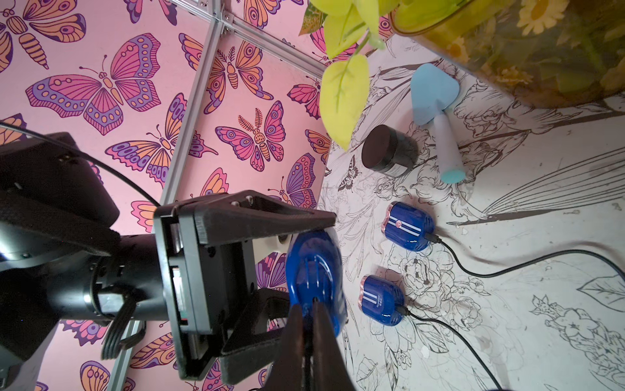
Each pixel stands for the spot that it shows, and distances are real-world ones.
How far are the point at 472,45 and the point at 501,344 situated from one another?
248mm

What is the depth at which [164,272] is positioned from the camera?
5.02 inches

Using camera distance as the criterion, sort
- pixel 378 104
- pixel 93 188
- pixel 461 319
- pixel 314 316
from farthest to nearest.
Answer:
pixel 378 104 > pixel 461 319 > pixel 93 188 > pixel 314 316

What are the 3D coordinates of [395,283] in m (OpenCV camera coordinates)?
(0.134, 0.130, 0.333)

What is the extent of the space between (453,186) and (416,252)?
0.096 m

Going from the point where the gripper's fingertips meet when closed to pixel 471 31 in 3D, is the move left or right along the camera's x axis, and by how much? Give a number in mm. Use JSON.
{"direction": "right", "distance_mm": 116}

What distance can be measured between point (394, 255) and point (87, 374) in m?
0.765

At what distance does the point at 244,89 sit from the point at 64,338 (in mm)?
731

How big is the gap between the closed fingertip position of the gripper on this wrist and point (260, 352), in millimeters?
60

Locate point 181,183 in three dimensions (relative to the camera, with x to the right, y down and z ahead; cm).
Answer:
(-34.6, -2.0, 60.5)

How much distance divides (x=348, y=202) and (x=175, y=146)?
46.4cm

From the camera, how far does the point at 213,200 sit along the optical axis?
13.5cm

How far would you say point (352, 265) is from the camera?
0.440 meters

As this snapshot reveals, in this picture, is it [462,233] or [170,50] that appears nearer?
[462,233]

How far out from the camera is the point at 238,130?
656 millimetres

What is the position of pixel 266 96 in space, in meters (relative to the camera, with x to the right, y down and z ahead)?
(-0.125, -0.277, 0.684)

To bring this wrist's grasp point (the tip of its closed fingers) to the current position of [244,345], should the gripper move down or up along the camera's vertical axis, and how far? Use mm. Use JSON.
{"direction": "down", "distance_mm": 35}

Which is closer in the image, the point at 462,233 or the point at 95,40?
the point at 462,233

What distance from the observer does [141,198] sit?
573 mm

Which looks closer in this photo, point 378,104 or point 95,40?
point 378,104

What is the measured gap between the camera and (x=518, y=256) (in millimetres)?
210

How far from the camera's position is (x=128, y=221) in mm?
562

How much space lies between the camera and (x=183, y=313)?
0.129m

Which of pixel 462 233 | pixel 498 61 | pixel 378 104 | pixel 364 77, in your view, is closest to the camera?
pixel 364 77

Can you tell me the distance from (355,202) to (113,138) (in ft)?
2.013

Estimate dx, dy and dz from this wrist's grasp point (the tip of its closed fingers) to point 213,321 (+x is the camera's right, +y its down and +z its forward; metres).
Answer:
(-0.056, 0.021, 0.034)

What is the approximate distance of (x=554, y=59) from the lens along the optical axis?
6.33 inches
